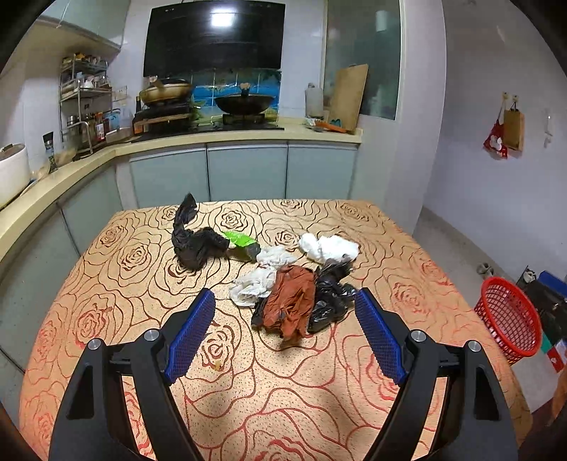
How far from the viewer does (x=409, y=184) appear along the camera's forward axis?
900 mm

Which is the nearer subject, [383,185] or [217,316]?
[217,316]

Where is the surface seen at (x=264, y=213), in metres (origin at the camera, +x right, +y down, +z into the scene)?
(-0.038, -0.046, 0.443)

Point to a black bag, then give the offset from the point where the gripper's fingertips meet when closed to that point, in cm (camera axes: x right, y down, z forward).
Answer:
(330, 298), offset (5.1, 3.3, 9.7)

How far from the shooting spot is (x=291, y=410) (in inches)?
5.74

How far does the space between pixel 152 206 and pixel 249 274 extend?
0.867 metres

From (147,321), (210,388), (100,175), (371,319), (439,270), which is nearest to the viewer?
(371,319)

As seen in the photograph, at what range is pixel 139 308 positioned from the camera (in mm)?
220

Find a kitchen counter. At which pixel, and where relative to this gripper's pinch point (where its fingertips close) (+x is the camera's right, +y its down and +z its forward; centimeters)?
(245, 137), offset (-16.2, -45.5, 72.6)

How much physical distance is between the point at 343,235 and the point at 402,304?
0.171 metres

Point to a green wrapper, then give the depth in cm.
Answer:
(241, 241), 29.5 cm

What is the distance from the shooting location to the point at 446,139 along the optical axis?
1598mm

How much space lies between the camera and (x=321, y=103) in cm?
125.9

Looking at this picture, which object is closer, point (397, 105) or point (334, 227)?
point (334, 227)

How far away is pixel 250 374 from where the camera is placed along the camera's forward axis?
0.571ft

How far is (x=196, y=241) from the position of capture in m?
0.274

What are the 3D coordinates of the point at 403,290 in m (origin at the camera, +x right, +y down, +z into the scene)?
(0.172, 0.079, 0.273)

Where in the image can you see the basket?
(509, 316)

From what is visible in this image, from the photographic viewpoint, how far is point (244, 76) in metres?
1.121

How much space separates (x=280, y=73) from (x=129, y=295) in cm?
149.7

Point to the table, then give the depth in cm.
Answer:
[142,319], 20.7 cm

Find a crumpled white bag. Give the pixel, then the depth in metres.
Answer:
(328,248), 0.299 metres

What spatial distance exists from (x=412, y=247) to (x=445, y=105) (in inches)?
87.86
